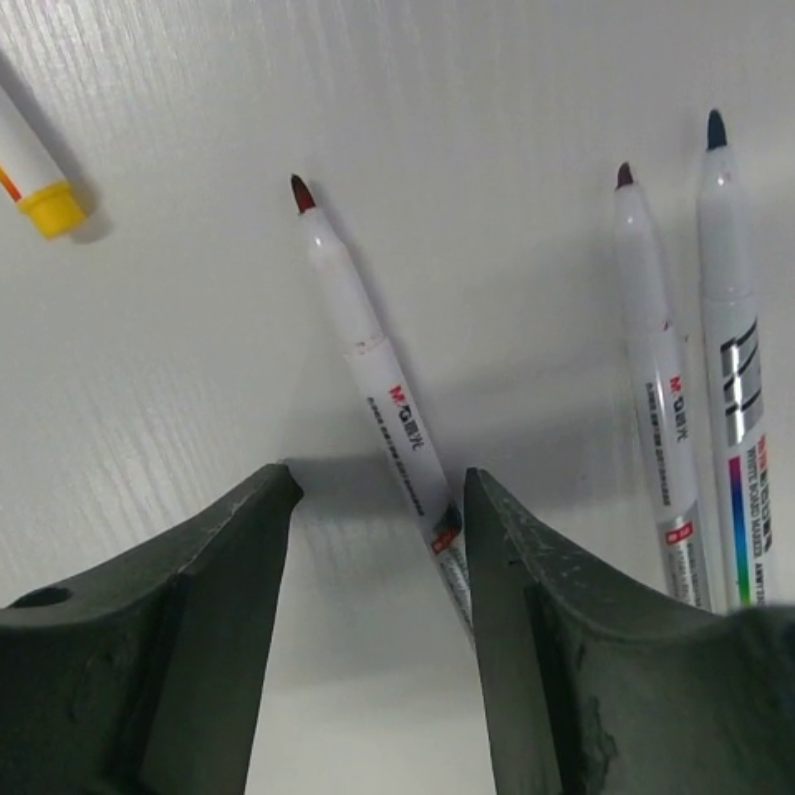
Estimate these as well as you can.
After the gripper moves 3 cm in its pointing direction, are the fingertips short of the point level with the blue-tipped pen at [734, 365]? no
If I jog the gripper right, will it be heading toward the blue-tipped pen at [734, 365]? yes
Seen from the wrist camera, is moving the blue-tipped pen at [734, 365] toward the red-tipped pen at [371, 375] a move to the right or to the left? left
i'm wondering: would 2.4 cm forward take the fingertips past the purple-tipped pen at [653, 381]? yes
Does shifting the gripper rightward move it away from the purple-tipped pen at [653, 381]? no
